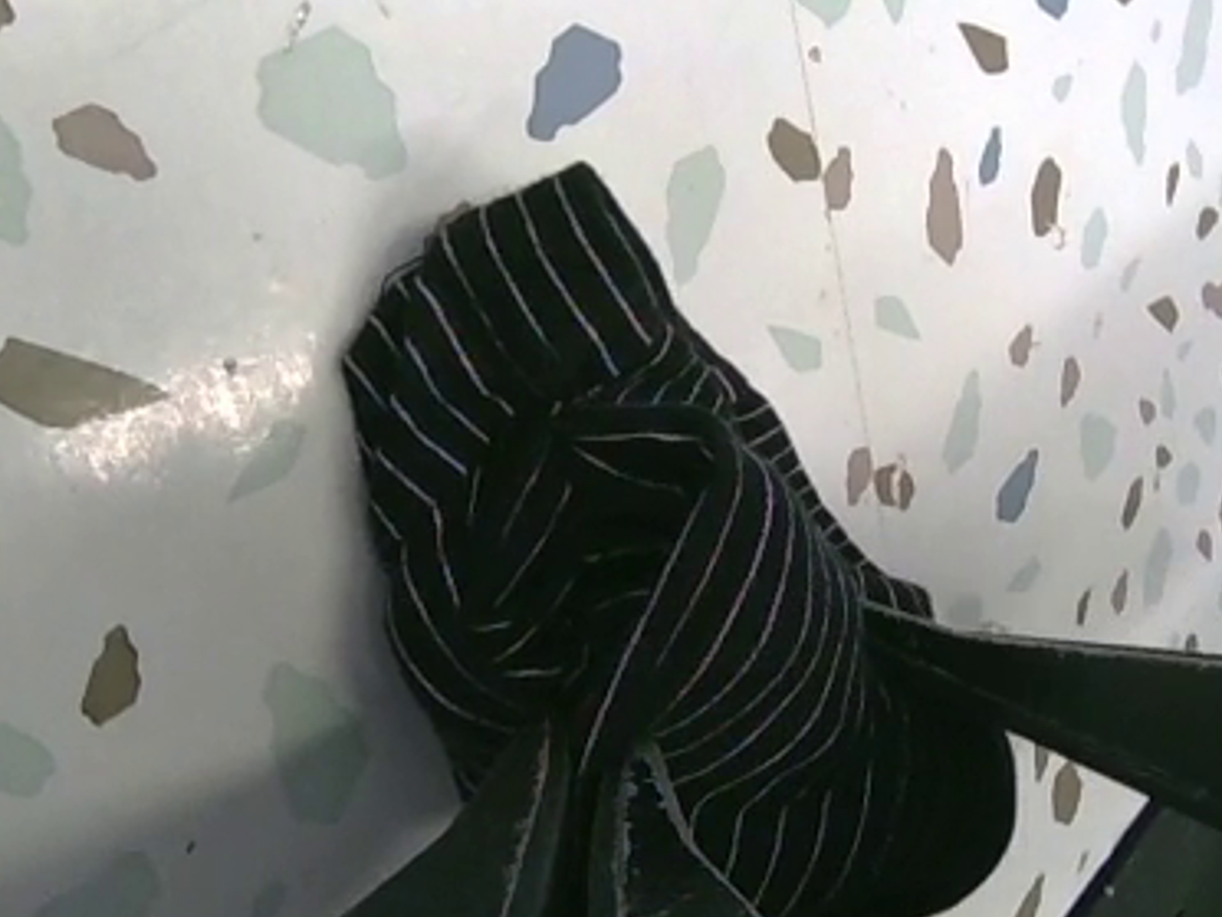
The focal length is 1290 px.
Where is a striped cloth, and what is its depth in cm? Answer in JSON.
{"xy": [612, 553], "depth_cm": 15.2}
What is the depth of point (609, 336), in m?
0.155
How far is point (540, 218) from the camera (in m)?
0.153
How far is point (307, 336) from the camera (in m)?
0.147
